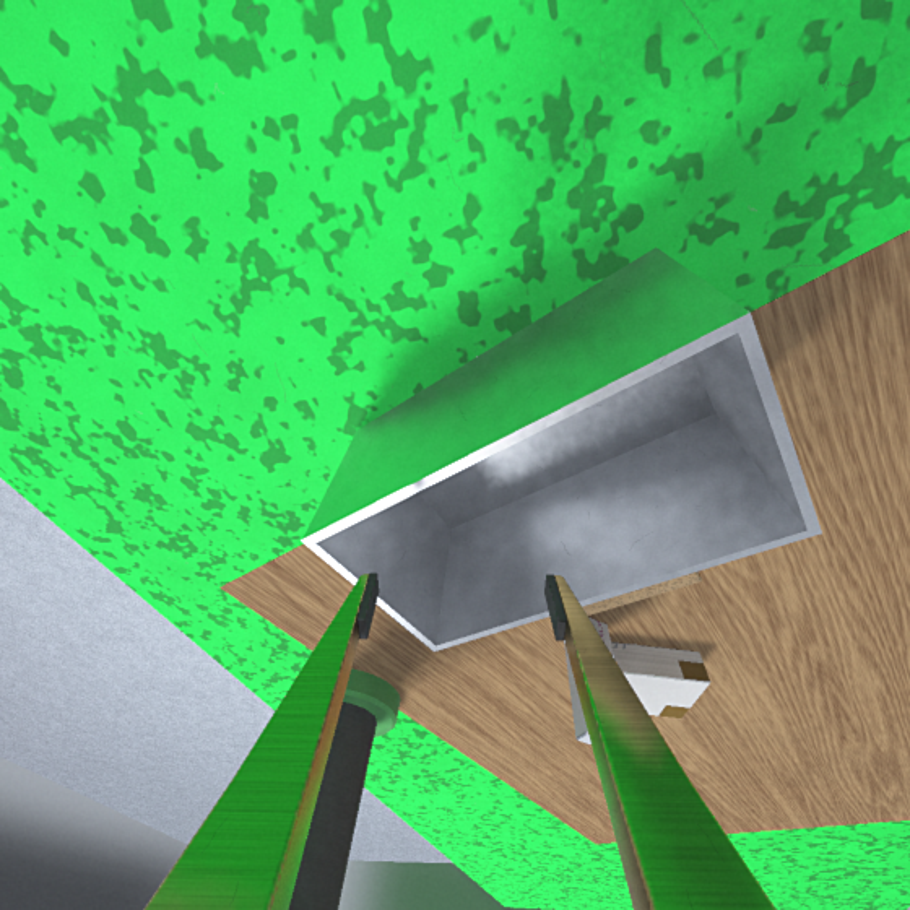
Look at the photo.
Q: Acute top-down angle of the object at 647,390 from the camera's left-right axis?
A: 35 degrees
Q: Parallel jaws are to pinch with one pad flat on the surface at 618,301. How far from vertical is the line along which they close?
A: 90 degrees
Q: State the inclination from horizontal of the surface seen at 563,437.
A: 0 degrees
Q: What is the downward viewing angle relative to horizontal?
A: 54 degrees
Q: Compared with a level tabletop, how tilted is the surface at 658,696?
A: 0 degrees
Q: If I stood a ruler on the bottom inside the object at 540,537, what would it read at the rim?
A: 7 centimetres
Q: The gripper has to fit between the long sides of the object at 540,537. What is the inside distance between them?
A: 8 centimetres
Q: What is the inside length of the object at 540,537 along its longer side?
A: 15 centimetres
